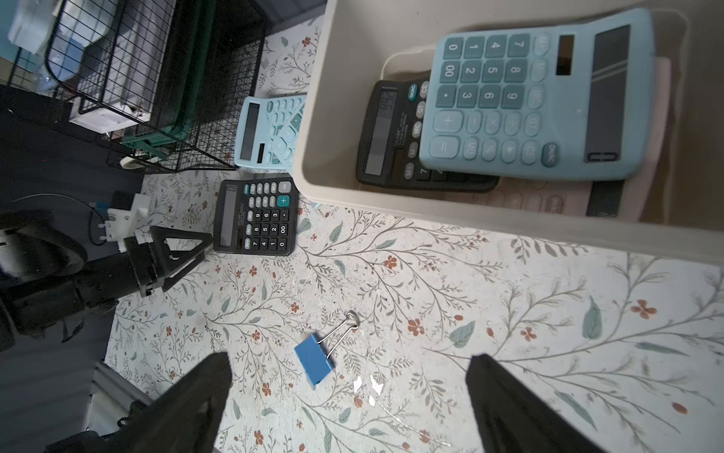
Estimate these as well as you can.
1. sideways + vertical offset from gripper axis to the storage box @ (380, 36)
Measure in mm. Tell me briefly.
Go 31 mm to the right and 134 mm up.
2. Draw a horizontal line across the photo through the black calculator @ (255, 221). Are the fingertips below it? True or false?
True.
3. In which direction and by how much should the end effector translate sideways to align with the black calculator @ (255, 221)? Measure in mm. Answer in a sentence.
I need to move sideways to line up with the black calculator @ (255, 221), and the move is 164 mm to the left.
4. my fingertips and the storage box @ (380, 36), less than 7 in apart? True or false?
false
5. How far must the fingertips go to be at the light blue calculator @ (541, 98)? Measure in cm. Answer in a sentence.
The distance separating the light blue calculator @ (541, 98) from the fingertips is 23.0 cm.
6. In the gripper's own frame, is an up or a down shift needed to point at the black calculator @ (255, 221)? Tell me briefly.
Go down.
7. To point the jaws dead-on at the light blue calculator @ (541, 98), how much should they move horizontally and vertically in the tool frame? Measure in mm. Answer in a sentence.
Move the gripper 148 mm to the right and 80 mm up.
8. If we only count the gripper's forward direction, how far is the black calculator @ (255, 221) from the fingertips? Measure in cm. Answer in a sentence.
Along where the gripper points, the separation between its tips and the black calculator @ (255, 221) is 31.8 cm.
